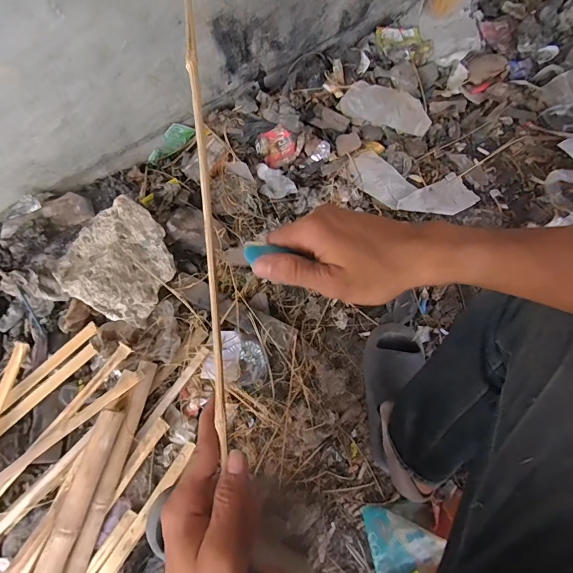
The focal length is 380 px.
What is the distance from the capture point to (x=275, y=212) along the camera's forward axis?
90.1 centimetres

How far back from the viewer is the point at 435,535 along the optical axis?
681 millimetres

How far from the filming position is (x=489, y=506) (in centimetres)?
39.1

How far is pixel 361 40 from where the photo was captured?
1012mm

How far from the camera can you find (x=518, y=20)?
3.320 feet

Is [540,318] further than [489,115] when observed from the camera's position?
No

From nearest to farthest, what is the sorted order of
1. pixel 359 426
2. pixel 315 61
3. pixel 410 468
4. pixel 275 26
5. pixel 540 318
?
1. pixel 540 318
2. pixel 410 468
3. pixel 359 426
4. pixel 275 26
5. pixel 315 61

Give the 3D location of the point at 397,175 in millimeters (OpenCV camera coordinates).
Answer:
(265, -266, 913)

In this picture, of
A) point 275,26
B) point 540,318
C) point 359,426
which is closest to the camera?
point 540,318

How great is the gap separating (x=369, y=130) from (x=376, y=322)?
49.5 centimetres

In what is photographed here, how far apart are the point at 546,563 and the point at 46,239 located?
95.7 cm

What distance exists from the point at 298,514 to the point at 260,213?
62.4cm

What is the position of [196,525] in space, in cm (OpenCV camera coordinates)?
(-6.4, 17.0, 27.2)

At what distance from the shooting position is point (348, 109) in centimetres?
93.7

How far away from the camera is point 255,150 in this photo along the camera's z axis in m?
0.936

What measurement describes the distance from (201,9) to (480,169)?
69.5cm

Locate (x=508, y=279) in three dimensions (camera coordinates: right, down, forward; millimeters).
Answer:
(165, -5, 284)

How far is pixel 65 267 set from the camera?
30.03 inches

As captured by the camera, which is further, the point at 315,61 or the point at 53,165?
the point at 315,61

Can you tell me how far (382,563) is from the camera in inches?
26.49

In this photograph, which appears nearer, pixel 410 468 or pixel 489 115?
pixel 410 468

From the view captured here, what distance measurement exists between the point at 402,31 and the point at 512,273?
38.89 inches

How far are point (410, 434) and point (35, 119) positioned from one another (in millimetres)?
843
